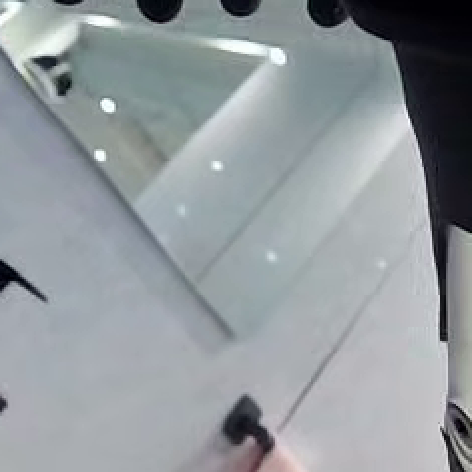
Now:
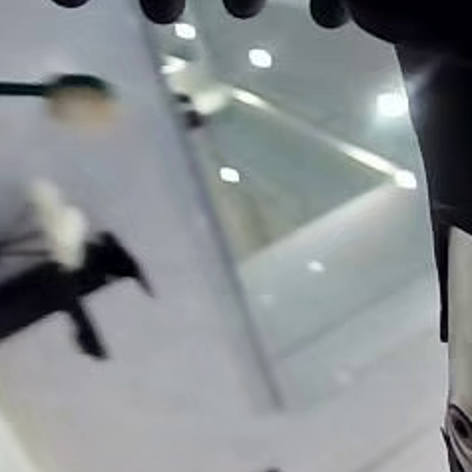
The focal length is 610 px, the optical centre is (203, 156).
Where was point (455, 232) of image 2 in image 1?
on the gripper
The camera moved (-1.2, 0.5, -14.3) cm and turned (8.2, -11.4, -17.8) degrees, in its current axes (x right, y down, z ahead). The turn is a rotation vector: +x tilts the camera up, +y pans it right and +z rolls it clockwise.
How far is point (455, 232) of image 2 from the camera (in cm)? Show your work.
Same point in image 1: it moves with the camera, so can't triangulate
Depth ≈ 7.7 cm
